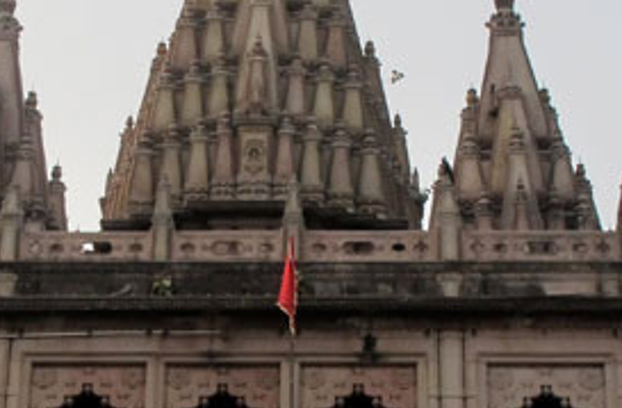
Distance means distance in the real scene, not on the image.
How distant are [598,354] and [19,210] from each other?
28.8 ft

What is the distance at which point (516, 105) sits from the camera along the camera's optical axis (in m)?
37.9

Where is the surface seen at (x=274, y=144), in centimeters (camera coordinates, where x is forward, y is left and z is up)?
(3657, 61, 100)

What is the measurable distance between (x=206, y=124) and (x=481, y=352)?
28.0 ft

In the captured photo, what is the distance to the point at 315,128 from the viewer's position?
3713cm

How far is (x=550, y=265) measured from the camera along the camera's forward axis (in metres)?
31.2

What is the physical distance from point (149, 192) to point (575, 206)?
7.19m

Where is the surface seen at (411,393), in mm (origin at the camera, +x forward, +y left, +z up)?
(30423, -1401, -2643)

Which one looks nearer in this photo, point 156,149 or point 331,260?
point 331,260

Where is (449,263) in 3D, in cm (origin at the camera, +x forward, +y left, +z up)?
(3133, -200, -85)

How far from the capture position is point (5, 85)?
3915cm

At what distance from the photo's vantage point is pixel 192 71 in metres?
38.4

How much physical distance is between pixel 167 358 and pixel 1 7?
39.4 feet

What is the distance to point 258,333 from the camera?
30.9 metres

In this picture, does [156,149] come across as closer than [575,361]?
No

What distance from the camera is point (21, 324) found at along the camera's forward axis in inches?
1223

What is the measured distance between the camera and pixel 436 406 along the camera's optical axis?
3019cm

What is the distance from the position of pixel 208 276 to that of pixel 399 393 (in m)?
3.37

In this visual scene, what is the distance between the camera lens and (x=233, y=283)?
31.6 metres

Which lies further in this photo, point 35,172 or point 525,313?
point 35,172

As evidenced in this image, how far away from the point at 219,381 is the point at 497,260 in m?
4.38
